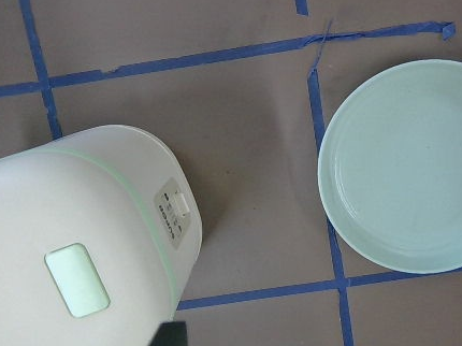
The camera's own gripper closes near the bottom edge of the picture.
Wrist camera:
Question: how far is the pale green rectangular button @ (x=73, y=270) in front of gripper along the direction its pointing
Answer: The fingertips would draw level with the pale green rectangular button @ (x=73, y=270) after a forward move of 5 in.

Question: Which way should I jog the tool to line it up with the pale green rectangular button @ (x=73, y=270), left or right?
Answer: In the photo, the pale green rectangular button @ (x=73, y=270) is found to the left of the gripper.

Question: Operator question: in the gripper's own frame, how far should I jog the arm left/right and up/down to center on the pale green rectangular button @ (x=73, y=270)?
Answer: The sideways and vertical offset from the gripper's axis to the pale green rectangular button @ (x=73, y=270) is 6 in to the left and 1 in down.

